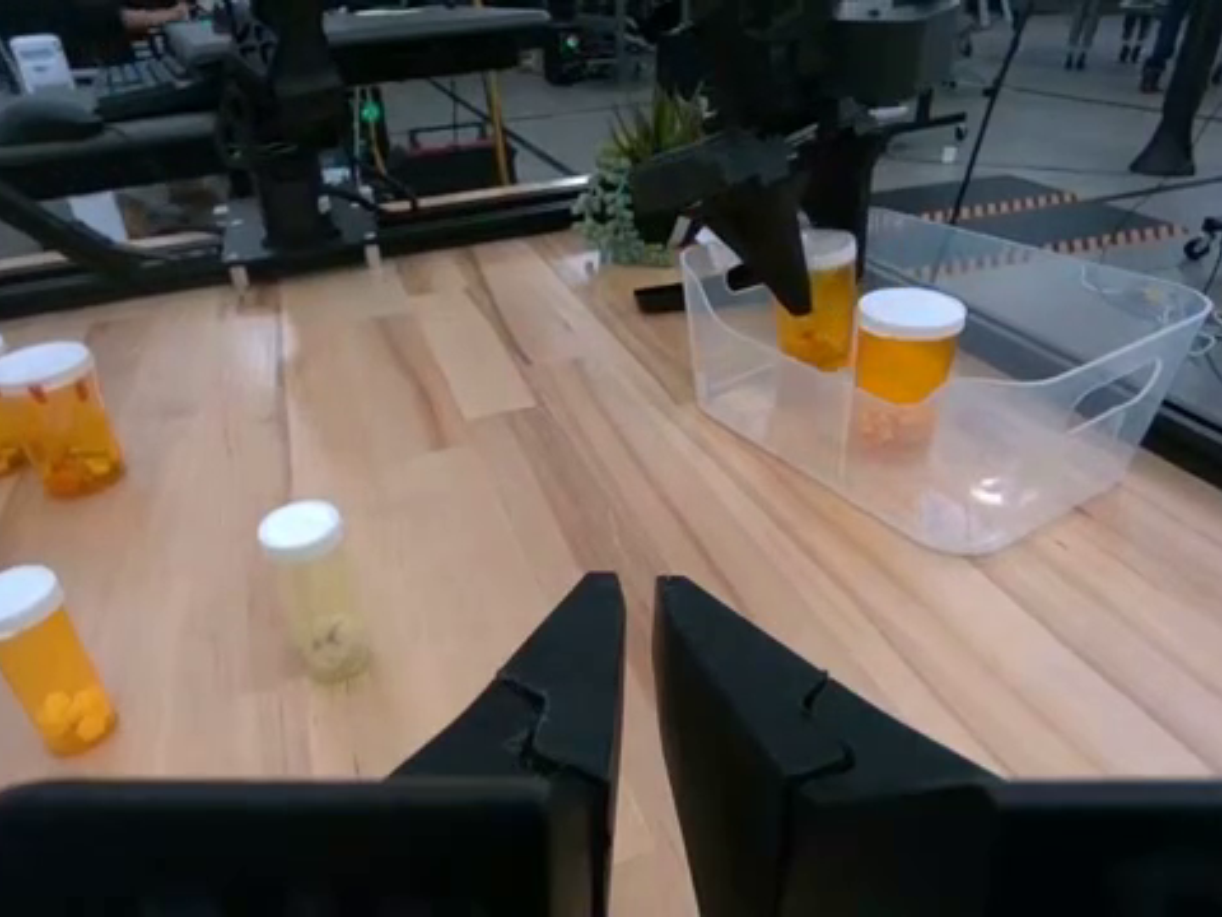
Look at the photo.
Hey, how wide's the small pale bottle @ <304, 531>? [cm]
2.4 centimetres
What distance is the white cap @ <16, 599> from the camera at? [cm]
24.9 centimetres
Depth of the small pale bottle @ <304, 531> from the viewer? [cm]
27.4 centimetres
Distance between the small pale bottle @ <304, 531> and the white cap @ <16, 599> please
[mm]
87 millimetres
